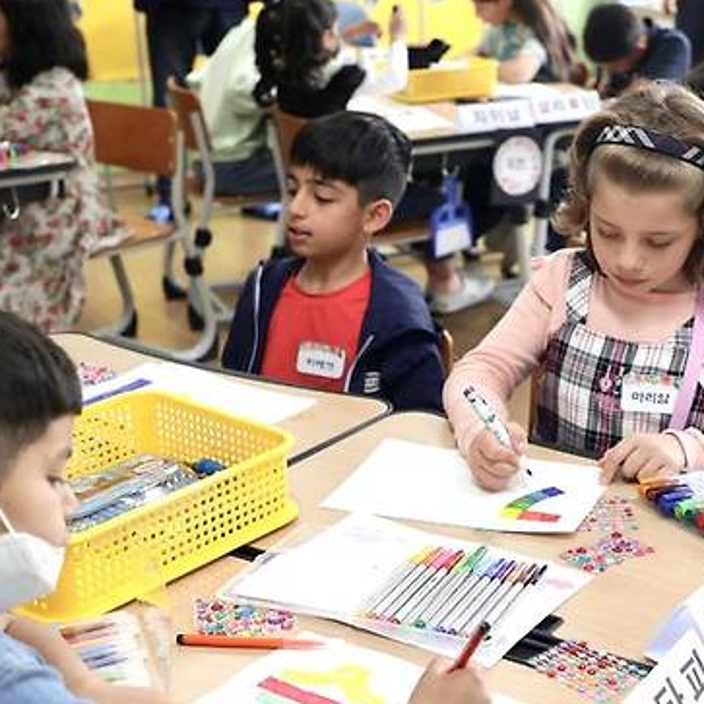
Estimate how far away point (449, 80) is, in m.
4.191
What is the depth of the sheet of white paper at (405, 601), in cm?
128.5
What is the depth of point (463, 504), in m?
1.502
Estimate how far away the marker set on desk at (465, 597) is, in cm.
125.5
